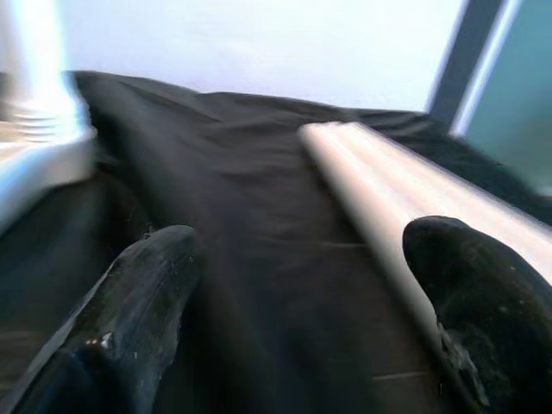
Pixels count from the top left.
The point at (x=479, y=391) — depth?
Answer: 2.6 inches
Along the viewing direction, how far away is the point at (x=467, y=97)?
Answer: 26.9 inches
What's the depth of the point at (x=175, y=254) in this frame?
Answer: 3.1 inches
